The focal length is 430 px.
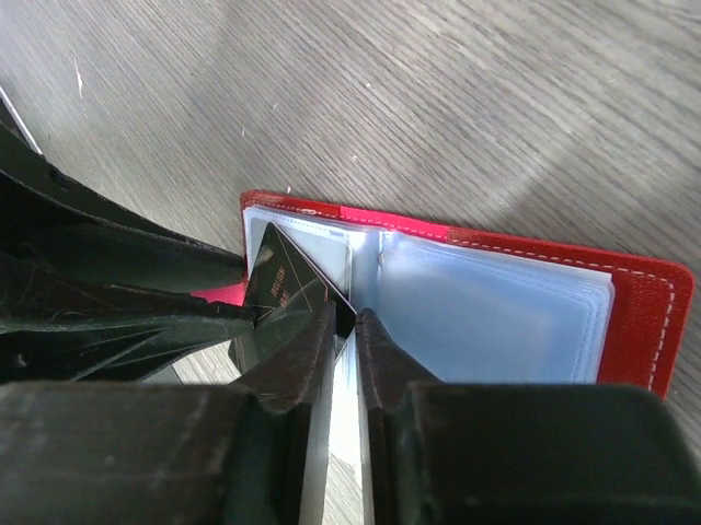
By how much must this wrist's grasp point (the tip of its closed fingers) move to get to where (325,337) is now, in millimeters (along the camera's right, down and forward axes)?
(-4, 1, -39)

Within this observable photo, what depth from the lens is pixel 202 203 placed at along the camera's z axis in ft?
0.695

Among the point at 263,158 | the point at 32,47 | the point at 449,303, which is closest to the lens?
the point at 449,303

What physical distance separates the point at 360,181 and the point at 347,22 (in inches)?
1.96

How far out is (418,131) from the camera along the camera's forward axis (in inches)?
5.04

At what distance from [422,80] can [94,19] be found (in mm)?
217

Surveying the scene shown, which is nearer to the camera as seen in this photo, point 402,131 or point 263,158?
point 402,131

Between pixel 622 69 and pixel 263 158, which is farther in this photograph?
pixel 263 158

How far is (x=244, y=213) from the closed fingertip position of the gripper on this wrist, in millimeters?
64

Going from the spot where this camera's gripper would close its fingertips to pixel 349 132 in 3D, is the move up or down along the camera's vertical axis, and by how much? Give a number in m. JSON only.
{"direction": "up", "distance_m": 0.061}

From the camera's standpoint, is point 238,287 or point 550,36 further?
point 238,287

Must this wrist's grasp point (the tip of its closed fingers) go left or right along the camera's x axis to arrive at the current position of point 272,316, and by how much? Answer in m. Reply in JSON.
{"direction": "left", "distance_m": 0.030}

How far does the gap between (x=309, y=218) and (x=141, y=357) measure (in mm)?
86

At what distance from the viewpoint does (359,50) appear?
13.4 centimetres

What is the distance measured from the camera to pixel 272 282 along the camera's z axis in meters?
0.173

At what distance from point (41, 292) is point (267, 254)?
7.7 centimetres

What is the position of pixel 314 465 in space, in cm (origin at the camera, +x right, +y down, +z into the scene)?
(-0.7, 3.8, 7.9)

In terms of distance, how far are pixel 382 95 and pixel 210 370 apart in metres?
0.185

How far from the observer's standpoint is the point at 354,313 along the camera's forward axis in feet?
0.479

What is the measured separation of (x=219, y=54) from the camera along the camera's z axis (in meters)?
0.177

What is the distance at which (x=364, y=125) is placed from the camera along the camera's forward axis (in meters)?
0.140

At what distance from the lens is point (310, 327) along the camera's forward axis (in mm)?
117

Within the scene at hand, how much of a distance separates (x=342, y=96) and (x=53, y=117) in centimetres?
28.0

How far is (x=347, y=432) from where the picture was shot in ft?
0.570

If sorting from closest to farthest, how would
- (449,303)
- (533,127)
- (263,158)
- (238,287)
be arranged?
(533,127), (449,303), (263,158), (238,287)

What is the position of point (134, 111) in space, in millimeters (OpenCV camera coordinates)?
(-120, -83, 234)

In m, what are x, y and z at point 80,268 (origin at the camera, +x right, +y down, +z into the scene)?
(-0.098, 0.002, 0.153)
